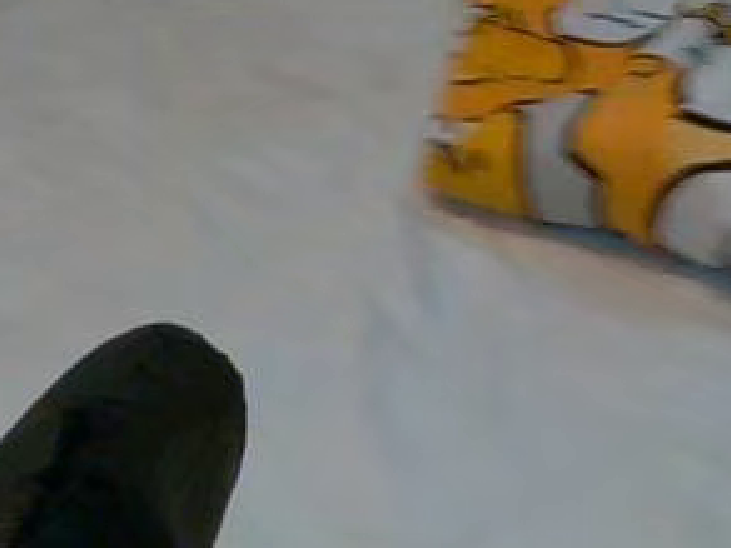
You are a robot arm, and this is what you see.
Q: distance camera point (491,536)
A: ~0.342 meters
Q: Quick sanity check: point (411,36) more than 1.1 meters out from the camera? Answer yes or no.
A: no
Q: How much extra distance from the camera does point (431,13) have compared with point (589,26)?
A: ~0.116 meters
Q: Checking: how far is point (699,489) from my camera right now?
A: ~0.338 meters
Q: For the log: distance between point (589,26) and point (431,13)?
A: ~0.163 meters
